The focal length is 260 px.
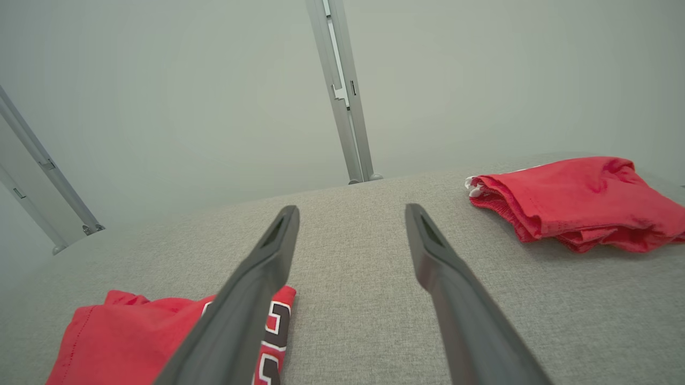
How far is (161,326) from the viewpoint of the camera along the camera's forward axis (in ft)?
0.687

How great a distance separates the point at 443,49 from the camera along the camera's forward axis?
0.600 m

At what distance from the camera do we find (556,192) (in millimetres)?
246

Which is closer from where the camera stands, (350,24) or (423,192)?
(423,192)

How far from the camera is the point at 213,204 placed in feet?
2.845

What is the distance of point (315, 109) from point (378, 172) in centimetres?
24.9

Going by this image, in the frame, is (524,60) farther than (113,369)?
Yes

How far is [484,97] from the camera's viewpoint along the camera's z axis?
63.4 centimetres

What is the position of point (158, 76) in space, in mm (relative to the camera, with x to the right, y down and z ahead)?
(-479, -299, 681)

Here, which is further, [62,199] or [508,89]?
[62,199]

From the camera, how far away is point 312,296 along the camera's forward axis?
9.98 inches

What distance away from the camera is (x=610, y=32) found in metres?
0.538

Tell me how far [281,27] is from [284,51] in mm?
50

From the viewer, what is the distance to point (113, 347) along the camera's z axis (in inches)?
8.18

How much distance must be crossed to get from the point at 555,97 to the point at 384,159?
43.1 cm

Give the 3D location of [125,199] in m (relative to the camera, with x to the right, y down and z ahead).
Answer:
(-0.746, 0.030, 0.899)

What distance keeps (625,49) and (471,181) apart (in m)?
0.599
